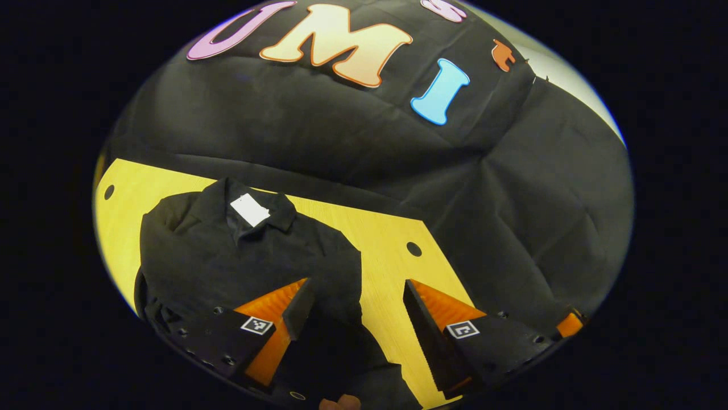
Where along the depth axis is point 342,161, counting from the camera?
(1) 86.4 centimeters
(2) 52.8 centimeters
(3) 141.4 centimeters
2
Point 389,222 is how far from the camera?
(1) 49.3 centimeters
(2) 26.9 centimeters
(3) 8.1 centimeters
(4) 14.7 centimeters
1
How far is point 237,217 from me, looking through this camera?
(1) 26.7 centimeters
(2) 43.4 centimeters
1
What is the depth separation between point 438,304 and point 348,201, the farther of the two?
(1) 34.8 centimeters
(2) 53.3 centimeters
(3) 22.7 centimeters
2
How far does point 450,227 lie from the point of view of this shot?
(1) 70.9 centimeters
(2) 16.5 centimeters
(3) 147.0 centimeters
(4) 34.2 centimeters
1
